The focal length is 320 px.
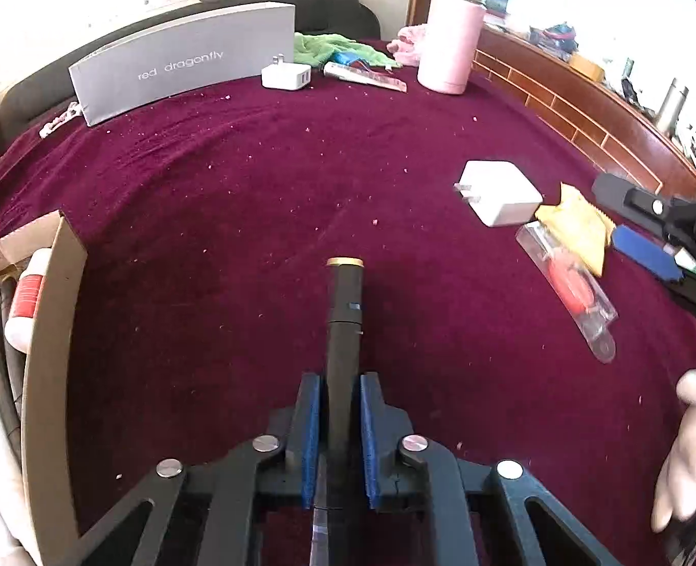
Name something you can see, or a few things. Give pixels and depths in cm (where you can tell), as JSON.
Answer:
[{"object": "maroon velvet-covered bench", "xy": [243, 173], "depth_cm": 20.5}, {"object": "smaller white USB adapter", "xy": [286, 77], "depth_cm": 29.0}, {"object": "open brown cardboard box", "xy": [53, 368]}, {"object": "green cloth", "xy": [335, 48], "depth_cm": 36.8}]

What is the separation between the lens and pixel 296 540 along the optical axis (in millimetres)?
87

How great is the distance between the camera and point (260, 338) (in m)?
0.136

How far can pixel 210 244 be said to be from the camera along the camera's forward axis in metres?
0.166

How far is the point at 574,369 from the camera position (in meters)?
0.139

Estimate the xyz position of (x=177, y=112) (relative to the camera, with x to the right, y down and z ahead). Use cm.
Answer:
(-18.3, -19.0, 27.0)

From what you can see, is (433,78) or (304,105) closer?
(304,105)

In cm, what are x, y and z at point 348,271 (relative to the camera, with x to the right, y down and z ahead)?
(0.0, -0.5, 13.4)

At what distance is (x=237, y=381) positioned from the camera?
0.405ft

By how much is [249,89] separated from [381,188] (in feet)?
0.761

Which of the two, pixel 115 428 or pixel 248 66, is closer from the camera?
pixel 115 428

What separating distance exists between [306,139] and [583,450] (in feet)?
0.935

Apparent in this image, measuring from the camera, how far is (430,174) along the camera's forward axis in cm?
22.3

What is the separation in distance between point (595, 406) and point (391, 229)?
0.162 m

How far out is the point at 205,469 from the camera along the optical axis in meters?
0.066

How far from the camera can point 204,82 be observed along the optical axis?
0.988 ft

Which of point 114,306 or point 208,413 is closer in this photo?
point 208,413

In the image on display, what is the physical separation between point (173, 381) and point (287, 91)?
319 mm
